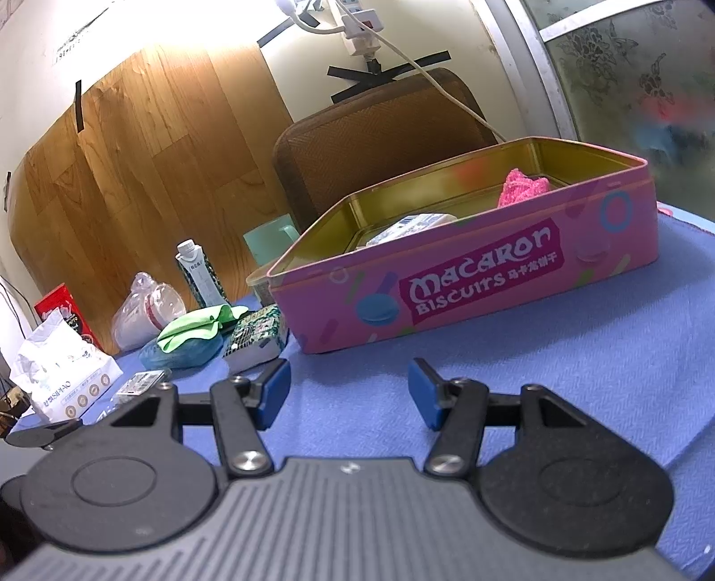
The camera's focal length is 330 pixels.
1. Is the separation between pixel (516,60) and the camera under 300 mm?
no
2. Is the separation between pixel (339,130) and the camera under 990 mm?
yes
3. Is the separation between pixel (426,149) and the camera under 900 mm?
yes
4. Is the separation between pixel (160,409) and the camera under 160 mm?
yes
